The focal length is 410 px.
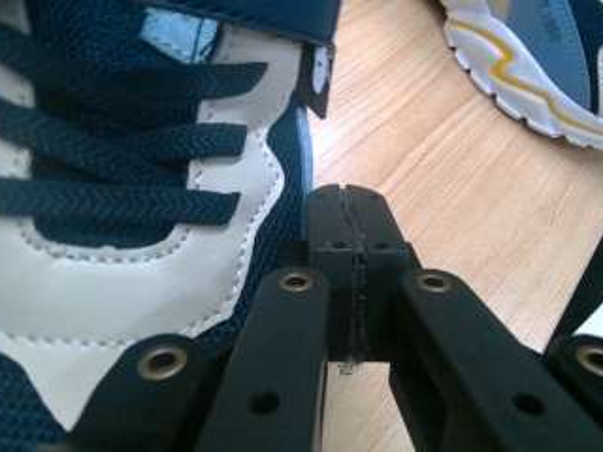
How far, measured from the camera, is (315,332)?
0.201 feet

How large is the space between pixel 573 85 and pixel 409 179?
90 mm

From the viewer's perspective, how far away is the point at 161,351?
0.061 meters

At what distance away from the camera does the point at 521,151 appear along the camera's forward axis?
19.5 centimetres

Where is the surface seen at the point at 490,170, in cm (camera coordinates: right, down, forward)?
(8.7, -2.6, 18.5)

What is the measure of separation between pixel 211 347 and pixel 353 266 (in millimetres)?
32

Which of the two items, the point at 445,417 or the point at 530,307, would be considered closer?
the point at 445,417

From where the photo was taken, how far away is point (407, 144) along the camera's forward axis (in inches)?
7.02

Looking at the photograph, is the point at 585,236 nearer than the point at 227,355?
No

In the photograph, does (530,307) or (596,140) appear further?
(596,140)

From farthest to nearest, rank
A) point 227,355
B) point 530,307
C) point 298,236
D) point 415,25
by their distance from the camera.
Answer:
point 415,25, point 530,307, point 298,236, point 227,355

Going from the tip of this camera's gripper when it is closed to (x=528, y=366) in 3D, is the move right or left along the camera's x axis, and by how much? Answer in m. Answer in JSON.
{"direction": "right", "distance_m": 0.022}

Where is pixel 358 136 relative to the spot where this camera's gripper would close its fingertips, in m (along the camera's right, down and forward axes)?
(0.016, -0.033, 0.065)

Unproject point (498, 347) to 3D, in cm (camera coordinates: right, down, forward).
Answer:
(2.8, 1.7, 5.7)

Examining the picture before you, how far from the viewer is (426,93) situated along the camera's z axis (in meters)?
0.195

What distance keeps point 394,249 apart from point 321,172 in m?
0.083

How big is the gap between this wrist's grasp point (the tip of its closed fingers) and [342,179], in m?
0.056

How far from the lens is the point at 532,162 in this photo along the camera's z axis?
19.4cm

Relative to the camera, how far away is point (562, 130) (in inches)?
7.55

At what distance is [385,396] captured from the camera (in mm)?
132

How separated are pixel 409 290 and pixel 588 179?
7.19 inches

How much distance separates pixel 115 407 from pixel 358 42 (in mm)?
190

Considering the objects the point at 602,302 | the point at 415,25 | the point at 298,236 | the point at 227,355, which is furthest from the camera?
the point at 602,302

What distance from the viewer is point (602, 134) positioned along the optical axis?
0.186 metres

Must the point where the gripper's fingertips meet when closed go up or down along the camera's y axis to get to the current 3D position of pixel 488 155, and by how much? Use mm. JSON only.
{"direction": "up", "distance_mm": 29}

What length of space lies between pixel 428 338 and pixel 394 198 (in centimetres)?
10.8

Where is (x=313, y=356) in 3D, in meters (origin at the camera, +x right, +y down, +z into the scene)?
(0.002, 0.018, 0.057)
